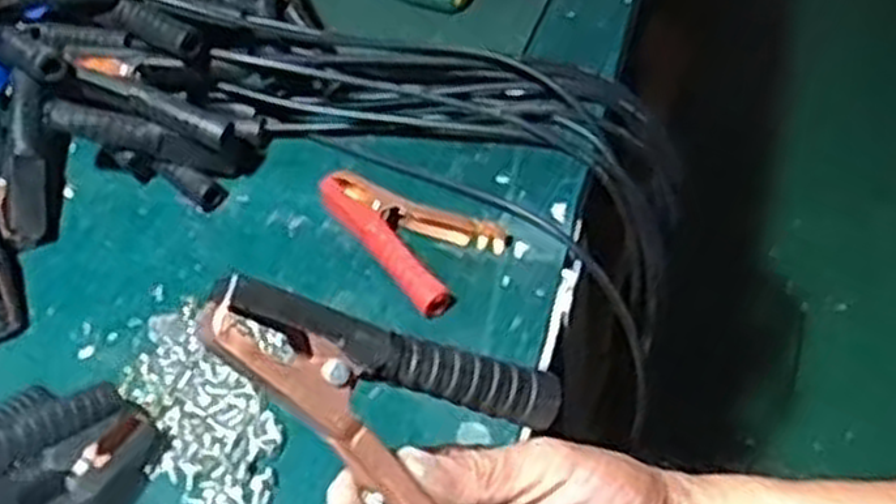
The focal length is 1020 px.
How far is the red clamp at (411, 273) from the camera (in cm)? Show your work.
Endpoints: (328, 174), (453, 306)
True size: about 12.8 cm
Size in the image = sqrt((453 - 328)^2 + (306 - 174)^2) = 182 px
Depth = focal length * true size / size in the image = 1020 * 12.8 / 182 = 71.7 cm
